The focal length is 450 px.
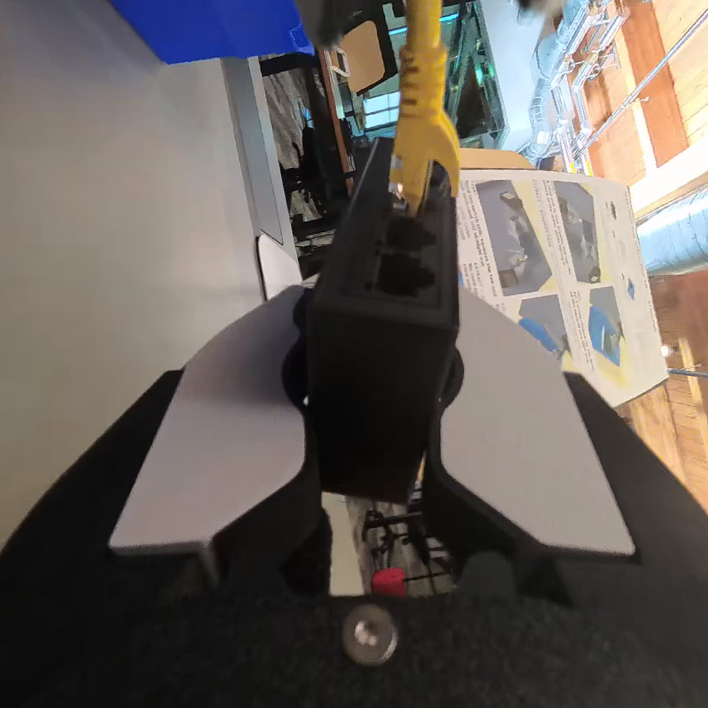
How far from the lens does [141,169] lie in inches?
9.89

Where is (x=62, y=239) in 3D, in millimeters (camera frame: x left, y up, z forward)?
(116, 47, 183)

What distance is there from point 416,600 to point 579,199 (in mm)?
586

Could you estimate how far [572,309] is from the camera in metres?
0.494

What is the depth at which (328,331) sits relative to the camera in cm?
7.5

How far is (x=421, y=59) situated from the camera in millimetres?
74

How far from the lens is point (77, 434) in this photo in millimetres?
175

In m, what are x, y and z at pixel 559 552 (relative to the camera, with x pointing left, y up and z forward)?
(-0.028, -0.027, 0.062)

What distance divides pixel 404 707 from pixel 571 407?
57 mm

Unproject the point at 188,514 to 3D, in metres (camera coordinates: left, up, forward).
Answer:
(0.024, -0.023, 0.068)

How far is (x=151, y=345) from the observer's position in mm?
233

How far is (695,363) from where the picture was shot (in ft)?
12.149

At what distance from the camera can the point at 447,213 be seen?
0.091 metres

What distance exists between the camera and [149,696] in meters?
0.048
